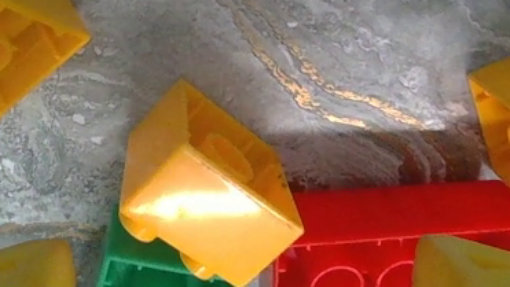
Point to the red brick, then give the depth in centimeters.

(392, 264), 12.5 centimetres

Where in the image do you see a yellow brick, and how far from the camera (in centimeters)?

(200, 195), 10.0 centimetres

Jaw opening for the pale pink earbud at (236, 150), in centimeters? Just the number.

pale pink earbud not visible

